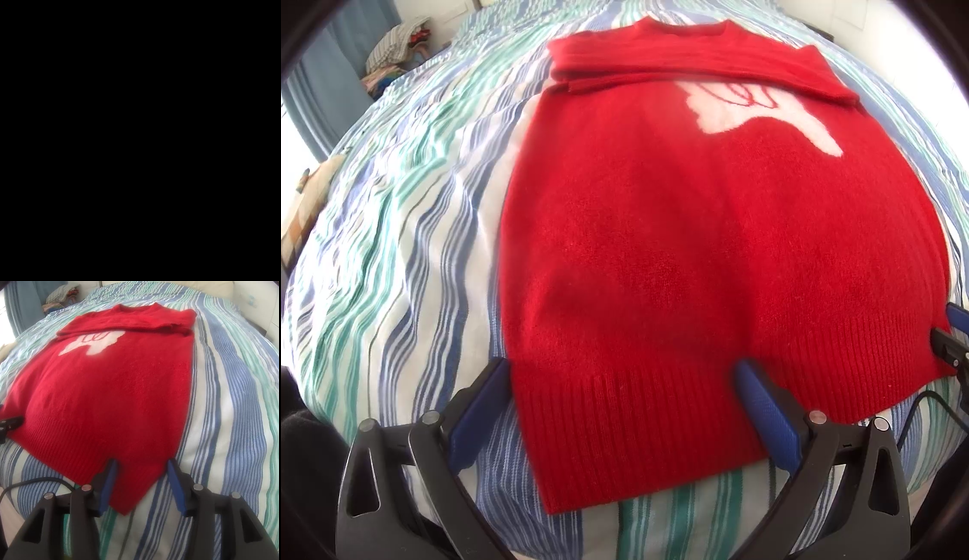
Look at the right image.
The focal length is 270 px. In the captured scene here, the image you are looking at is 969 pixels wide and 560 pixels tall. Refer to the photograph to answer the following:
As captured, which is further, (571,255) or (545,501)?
(571,255)

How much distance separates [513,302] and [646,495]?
0.09 m

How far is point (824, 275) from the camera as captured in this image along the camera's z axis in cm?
9.3

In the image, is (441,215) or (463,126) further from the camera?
(463,126)

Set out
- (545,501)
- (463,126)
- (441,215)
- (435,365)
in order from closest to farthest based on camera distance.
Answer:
(545,501)
(435,365)
(441,215)
(463,126)

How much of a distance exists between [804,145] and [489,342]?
208 millimetres

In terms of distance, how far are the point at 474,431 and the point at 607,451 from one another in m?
0.04

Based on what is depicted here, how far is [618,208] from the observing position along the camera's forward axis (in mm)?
117

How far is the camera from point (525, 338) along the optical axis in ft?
0.32

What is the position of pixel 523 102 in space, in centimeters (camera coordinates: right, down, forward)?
(-8.7, -16.1, 18.2)

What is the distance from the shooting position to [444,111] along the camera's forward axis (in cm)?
21.4

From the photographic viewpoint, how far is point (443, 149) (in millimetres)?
169

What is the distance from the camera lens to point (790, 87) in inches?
6.18

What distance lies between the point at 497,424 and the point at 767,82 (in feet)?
1.01

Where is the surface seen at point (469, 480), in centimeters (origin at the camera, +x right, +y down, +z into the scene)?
(-6.4, 8.1, 7.4)

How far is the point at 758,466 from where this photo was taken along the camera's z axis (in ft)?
0.23

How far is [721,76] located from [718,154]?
119mm

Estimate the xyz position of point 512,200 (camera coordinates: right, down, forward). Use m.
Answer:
(-0.057, -0.044, 0.126)

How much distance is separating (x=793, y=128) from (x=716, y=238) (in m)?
0.12

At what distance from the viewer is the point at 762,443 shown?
2.93 inches

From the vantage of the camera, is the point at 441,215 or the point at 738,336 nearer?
the point at 738,336

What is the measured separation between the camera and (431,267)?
11.6 cm

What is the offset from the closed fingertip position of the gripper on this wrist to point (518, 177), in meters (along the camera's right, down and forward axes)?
(-0.058, -0.095, 0.002)

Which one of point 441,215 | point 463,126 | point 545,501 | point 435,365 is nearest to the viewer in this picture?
point 545,501

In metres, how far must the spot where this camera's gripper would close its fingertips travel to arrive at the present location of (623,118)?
0.14

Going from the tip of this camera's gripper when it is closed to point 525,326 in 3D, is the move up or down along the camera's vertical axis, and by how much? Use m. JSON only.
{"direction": "up", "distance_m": 0.019}

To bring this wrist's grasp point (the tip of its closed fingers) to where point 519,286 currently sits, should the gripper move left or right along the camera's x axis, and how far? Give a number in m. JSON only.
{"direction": "left", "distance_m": 0.042}
